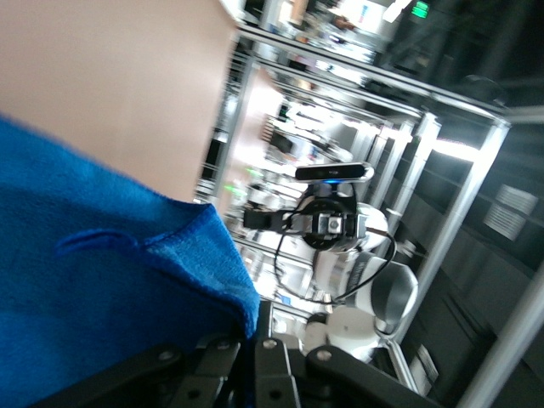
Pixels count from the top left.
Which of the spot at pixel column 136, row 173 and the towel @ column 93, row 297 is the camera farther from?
spot at pixel column 136, row 173
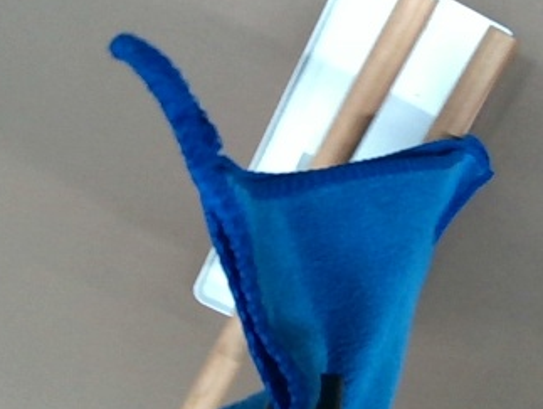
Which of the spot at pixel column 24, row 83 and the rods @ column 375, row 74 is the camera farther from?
spot at pixel column 24, row 83
